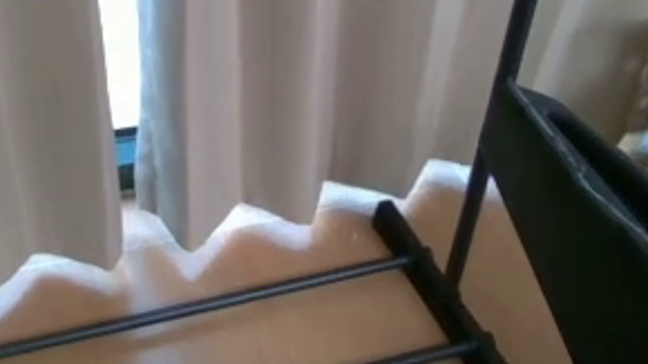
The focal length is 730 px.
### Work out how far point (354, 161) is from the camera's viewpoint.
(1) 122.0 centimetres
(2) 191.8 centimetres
1

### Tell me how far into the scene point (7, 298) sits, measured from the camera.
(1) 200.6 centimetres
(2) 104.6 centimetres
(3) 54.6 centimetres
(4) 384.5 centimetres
2

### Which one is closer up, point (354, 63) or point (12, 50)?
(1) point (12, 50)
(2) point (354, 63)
1

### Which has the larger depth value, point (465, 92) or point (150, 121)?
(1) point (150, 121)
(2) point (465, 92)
2

